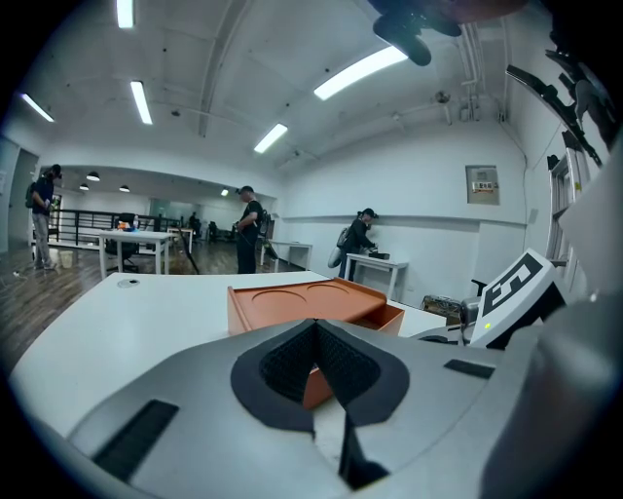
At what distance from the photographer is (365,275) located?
8.383ft

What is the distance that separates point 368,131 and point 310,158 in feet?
5.66

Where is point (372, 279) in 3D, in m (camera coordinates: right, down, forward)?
(1.036, 0.568, 2.464)

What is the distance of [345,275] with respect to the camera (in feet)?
7.41

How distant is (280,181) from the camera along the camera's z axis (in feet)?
14.38

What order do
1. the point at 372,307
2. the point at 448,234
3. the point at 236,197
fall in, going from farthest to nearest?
1. the point at 236,197
2. the point at 448,234
3. the point at 372,307

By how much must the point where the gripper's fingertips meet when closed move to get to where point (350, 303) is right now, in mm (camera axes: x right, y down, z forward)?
(51, 36, 111)

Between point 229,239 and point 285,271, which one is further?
point 229,239

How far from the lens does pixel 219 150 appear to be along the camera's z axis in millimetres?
3092

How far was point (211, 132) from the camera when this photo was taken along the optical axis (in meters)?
2.66

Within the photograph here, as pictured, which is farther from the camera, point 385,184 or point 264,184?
point 264,184

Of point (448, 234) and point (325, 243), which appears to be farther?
point (325, 243)

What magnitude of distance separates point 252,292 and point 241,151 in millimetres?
4652

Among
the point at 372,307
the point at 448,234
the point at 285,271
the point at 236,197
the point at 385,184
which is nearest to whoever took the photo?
the point at 372,307

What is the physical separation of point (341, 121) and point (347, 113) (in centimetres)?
22.8

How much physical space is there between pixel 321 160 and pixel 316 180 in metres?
0.53

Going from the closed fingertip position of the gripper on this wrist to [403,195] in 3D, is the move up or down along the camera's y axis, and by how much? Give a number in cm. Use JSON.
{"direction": "up", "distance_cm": 86.5}

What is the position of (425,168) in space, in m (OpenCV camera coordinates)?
(1.692, -1.189, 1.747)

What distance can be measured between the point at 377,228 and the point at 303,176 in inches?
99.64

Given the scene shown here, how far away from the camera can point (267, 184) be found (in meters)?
4.15

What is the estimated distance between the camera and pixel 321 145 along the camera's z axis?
2.89 metres

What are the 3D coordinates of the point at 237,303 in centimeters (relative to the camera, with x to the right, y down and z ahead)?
(-9.0, 6.7, 15.6)

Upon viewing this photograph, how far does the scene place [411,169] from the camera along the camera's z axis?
1914 millimetres

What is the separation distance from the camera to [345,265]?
2.35 m

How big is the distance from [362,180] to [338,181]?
1.937 ft

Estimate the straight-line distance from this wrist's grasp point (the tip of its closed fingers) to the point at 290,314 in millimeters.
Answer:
78

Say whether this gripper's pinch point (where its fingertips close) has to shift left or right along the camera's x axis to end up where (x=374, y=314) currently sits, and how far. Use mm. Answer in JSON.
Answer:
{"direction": "right", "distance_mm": 107}
